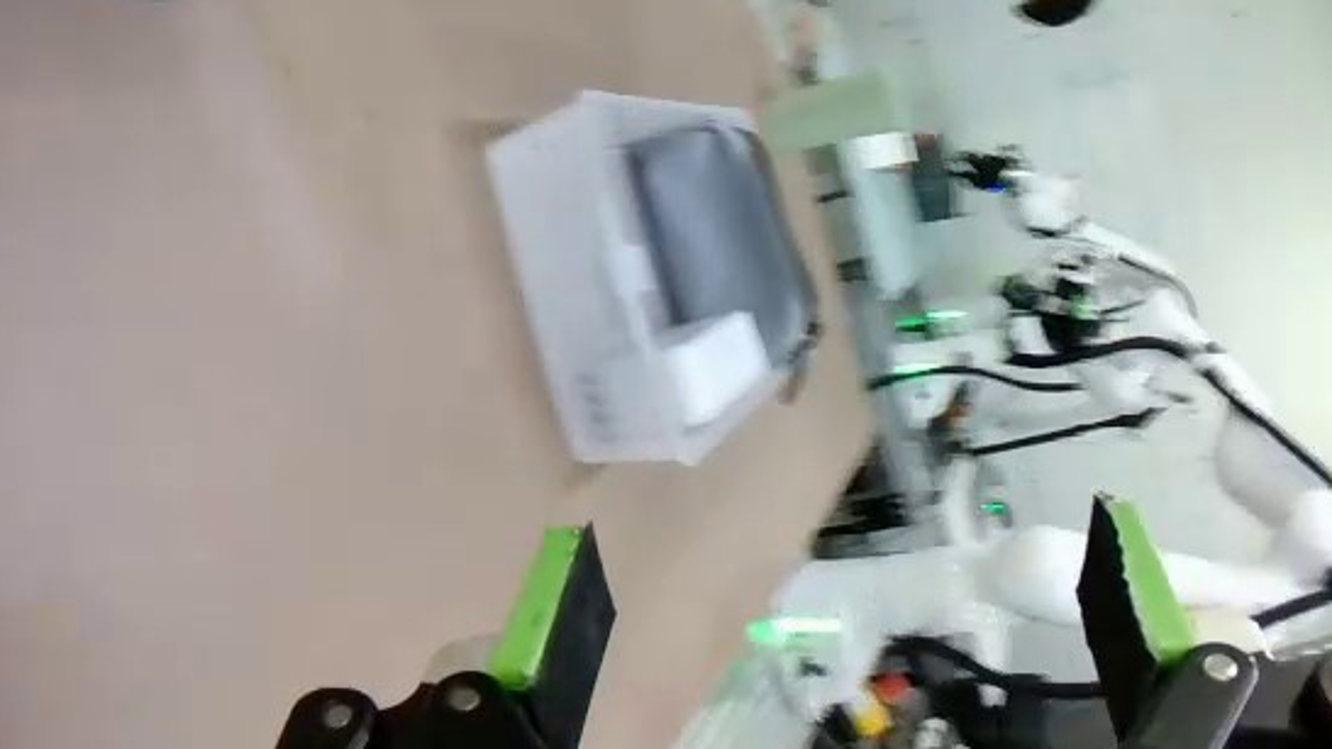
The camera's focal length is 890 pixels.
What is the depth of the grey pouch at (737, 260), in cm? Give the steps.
Real size ≈ 10.4 cm
Endpoints: (662, 281), (793, 245)
Size in pixels = √((793 − 662)² + (281 − 245)²) = 136 px
Depth = focal length × real size / size in pixels = 890 × 10.4 / 136 = 68.1 cm
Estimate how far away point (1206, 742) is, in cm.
7.1
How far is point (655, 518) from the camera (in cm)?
57.7
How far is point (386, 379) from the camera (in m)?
0.38
